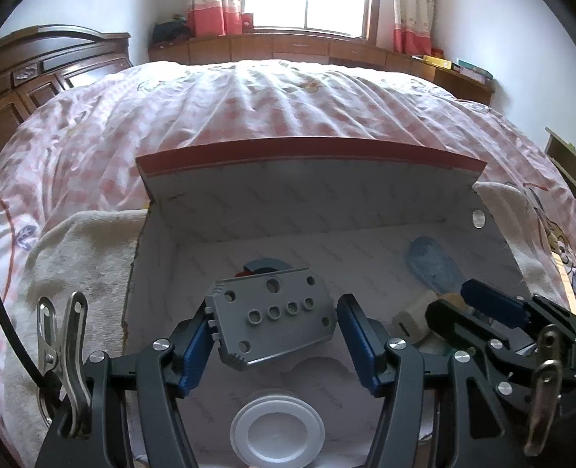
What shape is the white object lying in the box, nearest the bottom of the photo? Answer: It is round, with a raised rim like a ring.
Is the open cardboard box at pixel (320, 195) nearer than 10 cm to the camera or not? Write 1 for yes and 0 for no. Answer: 0
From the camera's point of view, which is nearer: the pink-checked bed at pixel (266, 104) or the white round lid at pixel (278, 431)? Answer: white round lid
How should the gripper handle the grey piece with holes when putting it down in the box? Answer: Keep a steady grip on its opposite ends and lower it gently before opening the fingers.
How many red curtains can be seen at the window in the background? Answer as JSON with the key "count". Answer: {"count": 2}
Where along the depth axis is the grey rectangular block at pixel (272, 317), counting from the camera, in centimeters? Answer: 10.1
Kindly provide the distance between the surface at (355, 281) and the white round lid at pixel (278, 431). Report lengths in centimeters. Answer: 12.3
